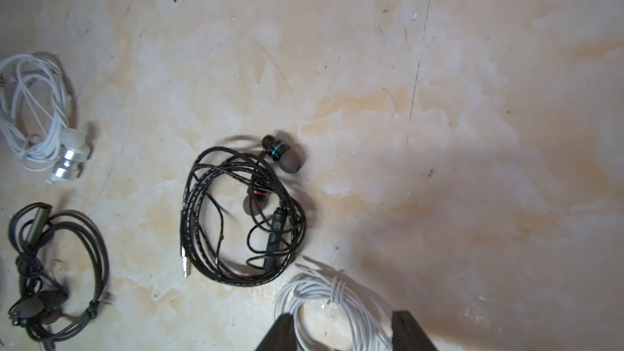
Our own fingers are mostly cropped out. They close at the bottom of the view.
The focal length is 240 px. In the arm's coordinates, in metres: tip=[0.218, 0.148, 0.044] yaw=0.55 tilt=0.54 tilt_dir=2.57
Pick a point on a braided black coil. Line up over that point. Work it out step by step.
Braided black coil: pixel (273, 234)
Where the gripper would land: (358, 297)
Gap right in the image ≈ -0.046 m
Gap up in the image ≈ 0.032 m
Image right, in the arm's axes = (cos(yaw), sin(yaw)) = (cos(0.55), sin(0.55)) = (0.853, 0.523)
Image up, in the arm's axes = (-sin(yaw), cos(yaw)) = (-0.523, 0.853)
Move = gap right × image right + gap up × image up = -0.046 × (0.853, 0.523) + 0.032 × (-0.523, 0.853) = (-0.056, 0.003) m
New position = tip + move = (0.218, 0.148) + (-0.056, 0.003) = (0.162, 0.151) m
Distance to move = √((-0.056)² + 0.003²) = 0.056 m
Lined up already (within 0.02 m)? 0.056 ≥ 0.02, so no
